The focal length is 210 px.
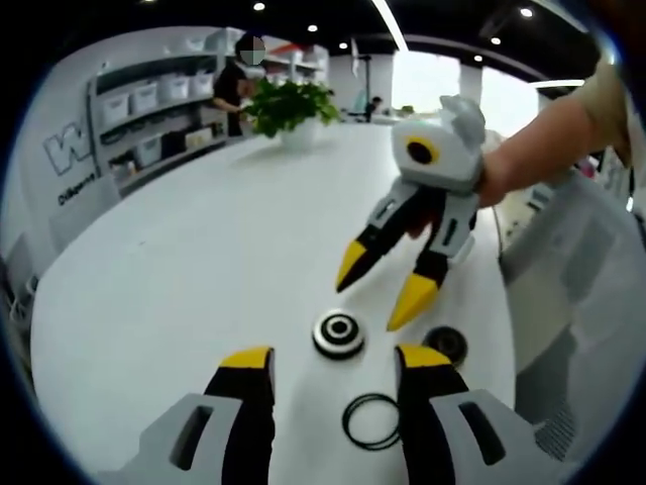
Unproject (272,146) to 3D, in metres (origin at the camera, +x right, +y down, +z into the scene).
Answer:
(-0.268, -0.465, 0.872)

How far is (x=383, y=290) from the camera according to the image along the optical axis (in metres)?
0.220

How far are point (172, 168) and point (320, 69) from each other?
334.6 centimetres

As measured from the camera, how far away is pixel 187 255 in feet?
0.901

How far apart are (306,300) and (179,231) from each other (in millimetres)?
297

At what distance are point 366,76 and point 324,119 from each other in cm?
147.7

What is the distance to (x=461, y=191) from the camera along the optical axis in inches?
6.13

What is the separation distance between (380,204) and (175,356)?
0.851ft

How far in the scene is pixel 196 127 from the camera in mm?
1989

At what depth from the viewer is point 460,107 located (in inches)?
4.52

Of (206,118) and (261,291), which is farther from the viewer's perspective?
(206,118)

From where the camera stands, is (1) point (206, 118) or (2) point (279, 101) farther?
(1) point (206, 118)

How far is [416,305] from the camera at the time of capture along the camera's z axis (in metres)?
0.143

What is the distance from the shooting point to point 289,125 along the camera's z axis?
25.80 inches

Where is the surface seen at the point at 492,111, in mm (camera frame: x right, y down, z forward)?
(3766, -3198, 3171)

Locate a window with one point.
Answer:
[434,82]

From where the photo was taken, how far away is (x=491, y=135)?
11.129 ft

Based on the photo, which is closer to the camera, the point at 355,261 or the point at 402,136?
the point at 402,136
